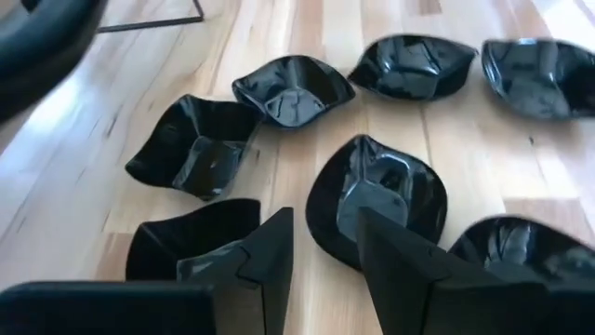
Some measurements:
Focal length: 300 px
> The spot at pixel <159, 47> is how far from the leaf-shaped plate @ <377, 194>? Measure in cm.
I get 33.0cm.
> Would the leaf-shaped plate @ <377, 194> be more than 40cm from the camera in this shot? Reply YES or NO.
NO
> the spot at pixel <63, 157> or the spot at pixel <159, 47> nearer to camera
The closer one is the spot at pixel <63, 157>.
> Is the camera more than 40cm away from the spot at pixel <552, 242>? Reply YES or NO.
NO
> Farther one, the spot at pixel <548, 64> or the spot at pixel <575, 250>?
Farther: the spot at pixel <548, 64>
